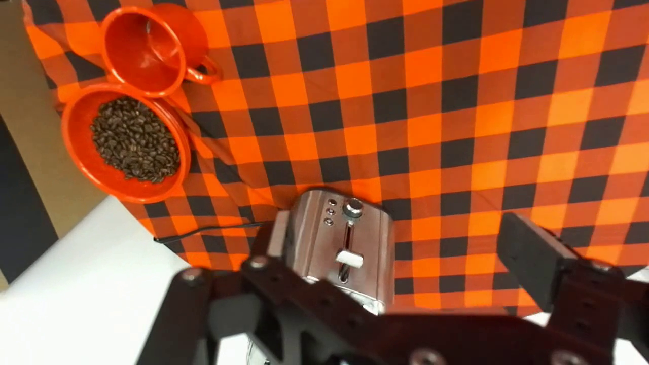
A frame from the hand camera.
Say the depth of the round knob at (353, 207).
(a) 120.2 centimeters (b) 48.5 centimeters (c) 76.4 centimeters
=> (b) 48.5 centimeters
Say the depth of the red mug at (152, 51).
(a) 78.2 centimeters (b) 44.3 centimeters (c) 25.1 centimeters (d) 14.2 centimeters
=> (b) 44.3 centimeters
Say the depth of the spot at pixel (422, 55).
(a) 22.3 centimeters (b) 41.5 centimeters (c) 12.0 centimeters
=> (b) 41.5 centimeters
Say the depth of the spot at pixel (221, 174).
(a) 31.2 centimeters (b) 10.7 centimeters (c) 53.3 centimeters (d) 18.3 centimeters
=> (c) 53.3 centimeters
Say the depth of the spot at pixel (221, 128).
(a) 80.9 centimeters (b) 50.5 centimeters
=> (b) 50.5 centimeters
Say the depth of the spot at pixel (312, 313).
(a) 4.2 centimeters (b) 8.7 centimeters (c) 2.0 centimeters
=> (b) 8.7 centimeters
